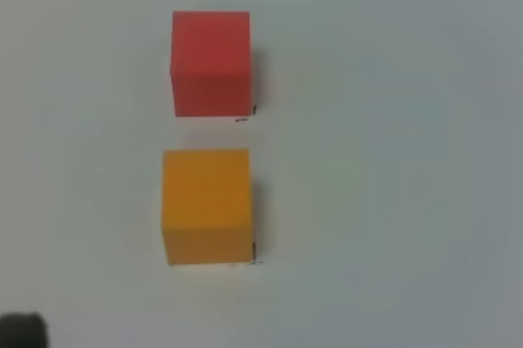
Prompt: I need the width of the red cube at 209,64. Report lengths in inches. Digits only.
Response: 1.6

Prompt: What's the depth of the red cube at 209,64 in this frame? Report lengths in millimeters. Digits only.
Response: 411

